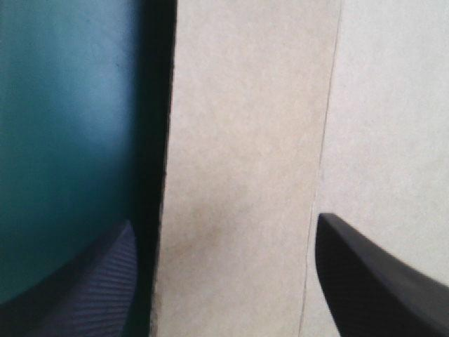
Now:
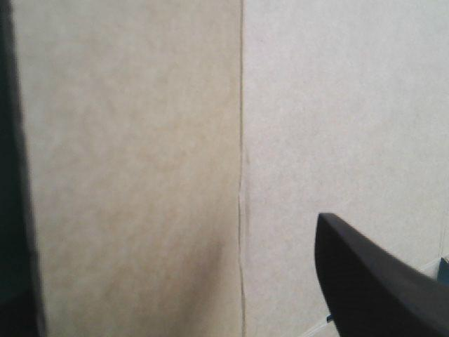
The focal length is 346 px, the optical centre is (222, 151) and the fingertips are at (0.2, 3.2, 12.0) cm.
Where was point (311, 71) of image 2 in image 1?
[378, 113]
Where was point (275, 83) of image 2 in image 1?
[350, 119]
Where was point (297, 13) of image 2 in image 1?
[372, 67]
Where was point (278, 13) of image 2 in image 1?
[358, 66]
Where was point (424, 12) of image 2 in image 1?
out of view
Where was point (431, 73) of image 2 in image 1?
out of view
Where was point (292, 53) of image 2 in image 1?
[365, 97]
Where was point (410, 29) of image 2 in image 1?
out of view
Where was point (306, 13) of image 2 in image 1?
[379, 68]
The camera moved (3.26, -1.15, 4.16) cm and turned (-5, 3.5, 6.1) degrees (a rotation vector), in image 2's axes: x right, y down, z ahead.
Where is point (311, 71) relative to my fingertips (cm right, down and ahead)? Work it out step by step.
Match in image 1: (378, 113)
Lens distortion: small
Without the rotation = (378, 113) rotated by (5, -3.5, -6.1) degrees = (349, 68)
Shift in x = 349 - 311 = 38 px
Pixels from centre = 349 - 222 = 127 px
Depth = (focal length * move right - pixels from centre * move ahead) / shift = (346 * 3.26 - 127 * 4.16) / 38 = (1127.96 - 528.32) / 38 = 599.64 / 38 = 15.8 cm
Right of the camera = (x - centre x) * depth / focal length = (311 - 222) * 15.8 / 346 = 4.1 cm
Down from the camera = (y - centre y) * depth / focal length = (71 - 151) * 15.8 / 346 = -3.7 cm
From the fingertips = (right, down, depth) - fingertips = (4.1, -3.7, 15.8) - (0.2, 3.2, 12.0) = (3.9, -6.9, 3.8) cm
Would the fingertips close on that exact spot? no
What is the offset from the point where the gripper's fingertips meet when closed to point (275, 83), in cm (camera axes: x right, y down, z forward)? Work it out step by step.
Match in image 1: (350, 119)
Lens distortion: small
Without the rotation = (350, 119) rotated by (5, -3.5, -6.1) degrees = (322, 77)
Shift in x = 322 - 275 = 47 px
Pixels from centre = 322 - 222 = 100 px
Depth = (focal length * move right - pixels from centre * move ahead) / shift = (346 * 3.26 - 100 * 4.16) / 47 = (1127.96 - 416) / 47 = 711.96 / 47 = 15.1 cm
Right of the camera = (x - centre x) * depth / focal length = (275 - 222) * 15.1 / 346 = 2.3 cm
Down from the camera = (y - centre y) * depth / focal length = (83 - 151) * 15.1 / 346 = -3.0 cm
From the fingertips = (right, down, depth) - fingertips = (2.3, -3.0, 15.1) - (0.2, 3.2, 12.0) = (2.1, -6.2, 3.1) cm
Would the fingertips close on that exact spot? no
